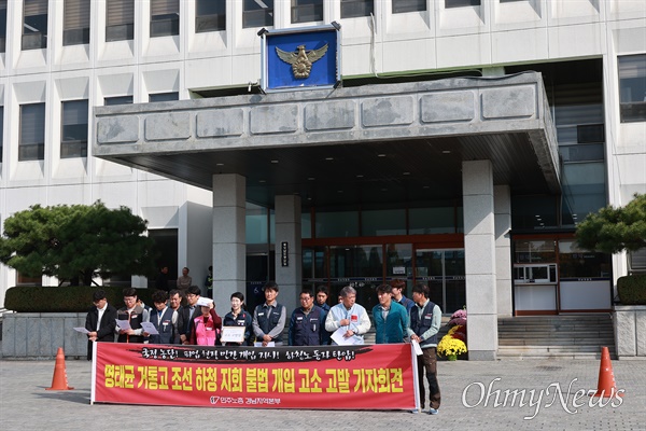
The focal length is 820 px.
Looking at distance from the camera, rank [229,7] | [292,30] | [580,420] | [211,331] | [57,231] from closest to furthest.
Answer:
[580,420], [211,331], [292,30], [57,231], [229,7]

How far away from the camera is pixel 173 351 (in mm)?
12617

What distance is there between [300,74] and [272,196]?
31.1 ft

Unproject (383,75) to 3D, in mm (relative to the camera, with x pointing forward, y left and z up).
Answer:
(27109, -2006, 4599)

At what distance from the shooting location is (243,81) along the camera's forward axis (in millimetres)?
28203

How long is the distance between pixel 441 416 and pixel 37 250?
15.0 meters

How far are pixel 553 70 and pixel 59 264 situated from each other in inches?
634

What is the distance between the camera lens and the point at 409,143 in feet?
58.1

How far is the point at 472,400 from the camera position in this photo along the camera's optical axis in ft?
42.2

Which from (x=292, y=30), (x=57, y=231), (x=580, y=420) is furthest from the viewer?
(x=57, y=231)

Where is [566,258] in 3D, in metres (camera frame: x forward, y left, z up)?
(26.36, -7.82, -1.36)

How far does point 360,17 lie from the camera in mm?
27484

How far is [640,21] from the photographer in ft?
82.3

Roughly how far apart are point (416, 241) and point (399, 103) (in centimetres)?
1161

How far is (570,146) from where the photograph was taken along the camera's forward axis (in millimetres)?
26609

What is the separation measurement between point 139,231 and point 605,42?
1518cm

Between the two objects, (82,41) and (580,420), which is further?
(82,41)

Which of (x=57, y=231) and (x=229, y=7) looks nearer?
(x=57, y=231)

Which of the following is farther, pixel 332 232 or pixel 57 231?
pixel 332 232

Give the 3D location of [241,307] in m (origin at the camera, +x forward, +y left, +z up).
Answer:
(13.03, 1.29, -1.46)

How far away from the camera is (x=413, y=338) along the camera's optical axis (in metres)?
11.5

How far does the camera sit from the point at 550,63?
2566 cm

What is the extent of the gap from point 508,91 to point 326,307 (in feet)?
19.8
